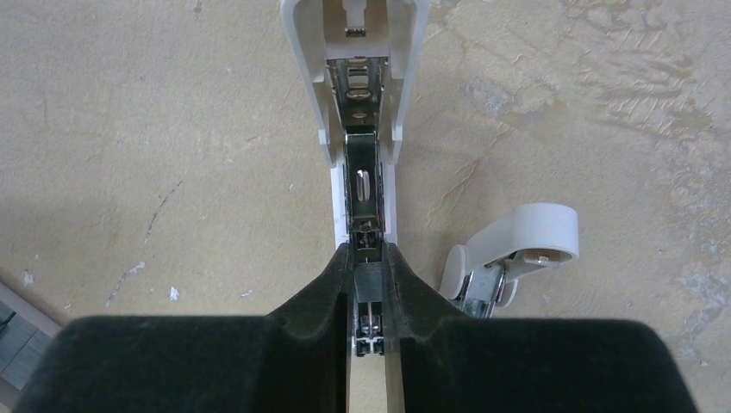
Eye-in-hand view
the point at <183, 67> range from camera	172 mm
the point at <457, 232> range from camera	189 mm
range to the point at <667, 144>	186 mm
the point at <413, 96> camera depth	179 mm
less depth (the point at <647, 341> vs the point at <234, 301>)	The point at <647, 341>
measured depth of the point at <542, 163>	185 mm
